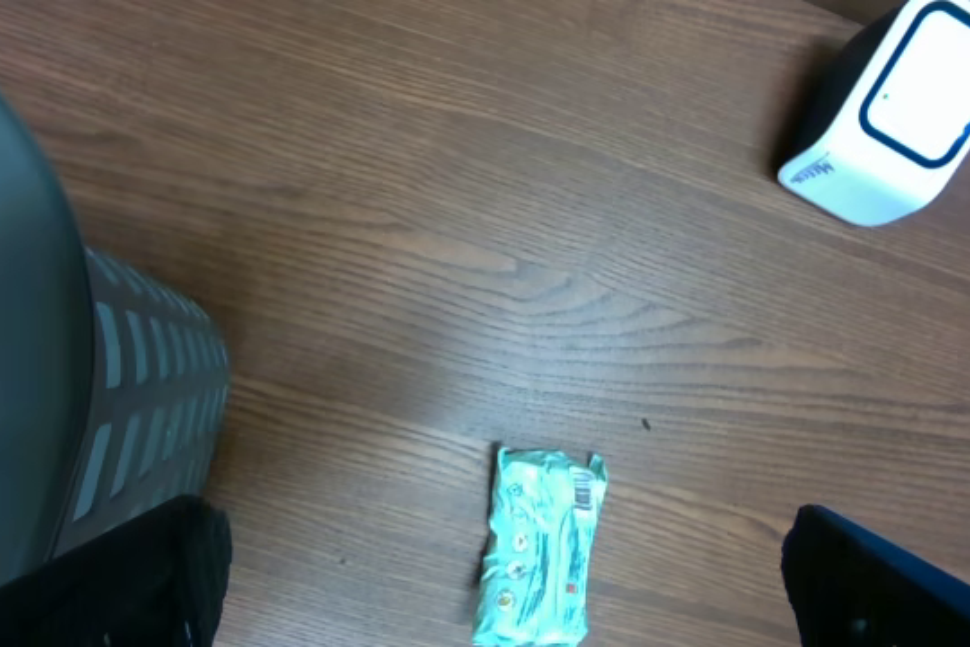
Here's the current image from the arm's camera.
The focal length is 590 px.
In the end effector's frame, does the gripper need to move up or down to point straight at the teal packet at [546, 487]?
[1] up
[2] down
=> 2
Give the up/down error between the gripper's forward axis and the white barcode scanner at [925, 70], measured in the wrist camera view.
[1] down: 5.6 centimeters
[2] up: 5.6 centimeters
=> 2
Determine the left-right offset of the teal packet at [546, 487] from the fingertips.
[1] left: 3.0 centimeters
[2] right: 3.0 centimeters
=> 2
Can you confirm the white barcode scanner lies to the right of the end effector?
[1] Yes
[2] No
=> 1
